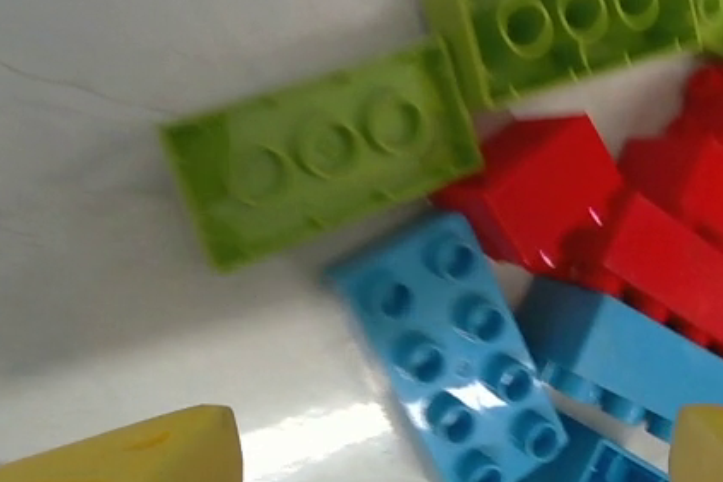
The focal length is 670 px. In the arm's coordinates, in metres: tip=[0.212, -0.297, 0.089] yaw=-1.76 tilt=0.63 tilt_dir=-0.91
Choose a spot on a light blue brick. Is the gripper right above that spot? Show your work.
Light blue brick: at (452, 356)
Going straight down, the gripper lands at: (322, 341)
Error right in the picture ≈ 0.023 m
Error up in the picture ≈ -0.002 m
Picture right, in the arm's axes = (cos(yaw), sin(yaw)) = (cos(-1.76), sin(-1.76)) = (-0.188, -0.982)
Picture up, in the arm's axes = (-sin(yaw), cos(yaw)) = (0.982, -0.188)
Move = error right × picture right + error up × picture up = 0.023 × (-0.188, -0.982) + (-0.002) × (0.982, -0.188) = (-0.006, -0.022) m
Target = tip + move = (0.212, -0.297) + (-0.006, -0.022) = (0.206, -0.319) m
Distance to move = √((-0.006)² + (-0.022)²) = 0.023 m
Lined up (within 0.02 m)? 0.023 ≥ 0.02, so no
